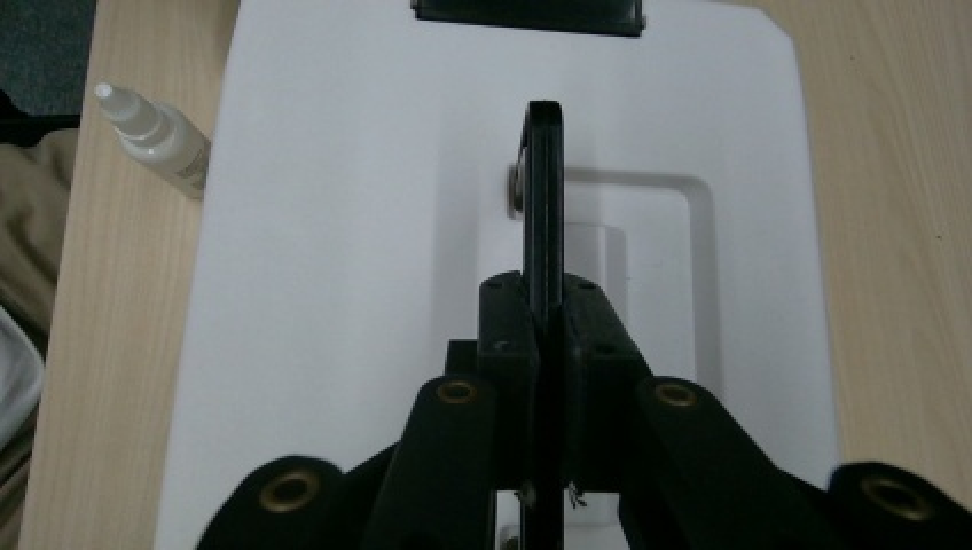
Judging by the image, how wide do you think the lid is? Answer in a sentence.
The estimated width of the lid is 1.6 centimeters.

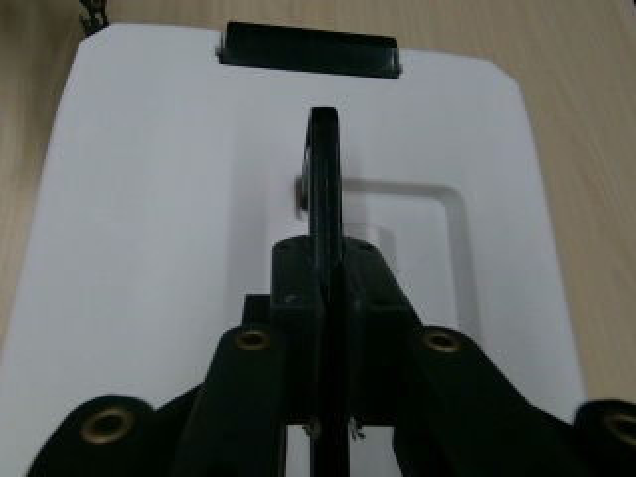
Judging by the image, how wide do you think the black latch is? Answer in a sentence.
The estimated width of the black latch is 1.4 centimeters.

